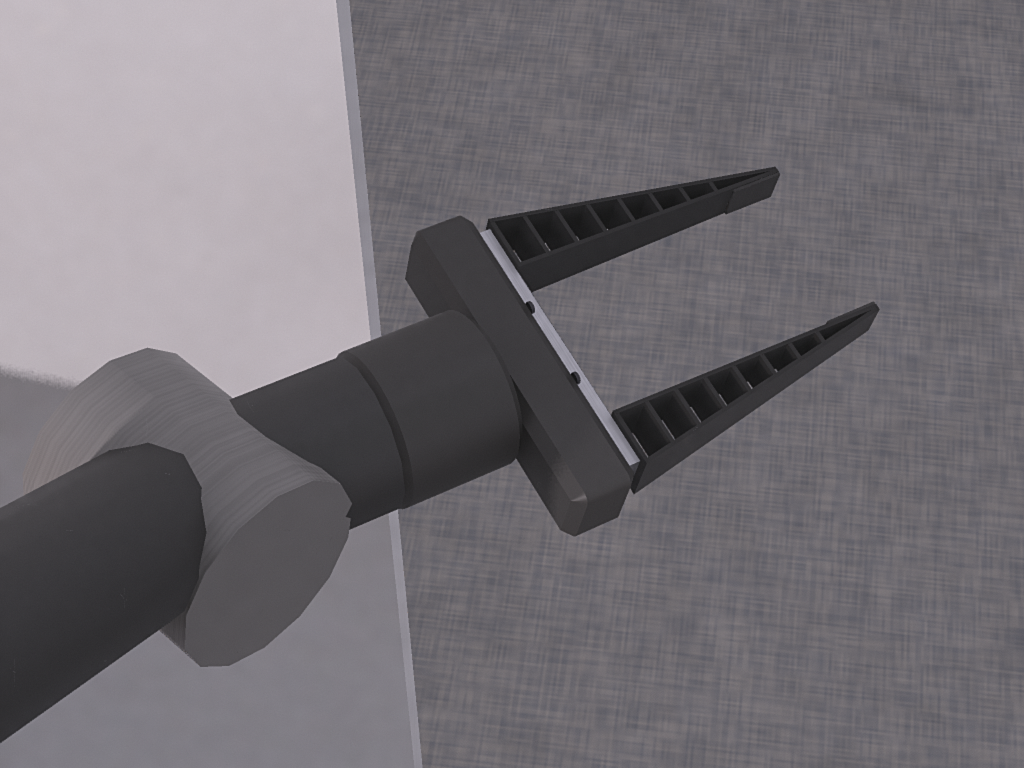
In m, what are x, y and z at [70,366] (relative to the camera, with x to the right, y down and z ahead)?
(-0.212, -0.008, 0.992)

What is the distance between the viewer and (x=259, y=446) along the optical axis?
0.697 m

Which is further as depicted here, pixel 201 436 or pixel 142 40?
pixel 142 40

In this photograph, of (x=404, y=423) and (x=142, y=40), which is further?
(x=142, y=40)

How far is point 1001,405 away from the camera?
1927 mm

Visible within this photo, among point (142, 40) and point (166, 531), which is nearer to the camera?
point (166, 531)

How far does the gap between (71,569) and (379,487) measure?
5.70 inches

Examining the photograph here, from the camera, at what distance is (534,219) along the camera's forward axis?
0.800 m

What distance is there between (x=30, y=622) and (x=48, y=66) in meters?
0.320

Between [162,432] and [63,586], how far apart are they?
10.3 cm

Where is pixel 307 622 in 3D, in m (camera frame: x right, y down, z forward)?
(-0.115, 0.134, 1.155)

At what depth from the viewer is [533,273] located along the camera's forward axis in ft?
2.600

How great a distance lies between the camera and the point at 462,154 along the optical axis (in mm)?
2131

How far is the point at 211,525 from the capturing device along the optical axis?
67.3 cm

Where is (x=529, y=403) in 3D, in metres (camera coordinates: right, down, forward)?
(0.006, 0.007, 0.746)

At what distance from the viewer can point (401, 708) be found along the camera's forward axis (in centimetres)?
122.0

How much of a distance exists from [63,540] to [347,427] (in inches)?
5.15

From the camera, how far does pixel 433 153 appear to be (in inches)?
83.94

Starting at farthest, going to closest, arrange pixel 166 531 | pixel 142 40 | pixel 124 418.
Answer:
1. pixel 142 40
2. pixel 124 418
3. pixel 166 531

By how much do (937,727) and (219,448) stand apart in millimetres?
1159

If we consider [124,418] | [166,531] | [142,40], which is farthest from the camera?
[142,40]

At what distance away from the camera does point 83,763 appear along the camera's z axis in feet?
4.396

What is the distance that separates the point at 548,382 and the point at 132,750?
661 millimetres
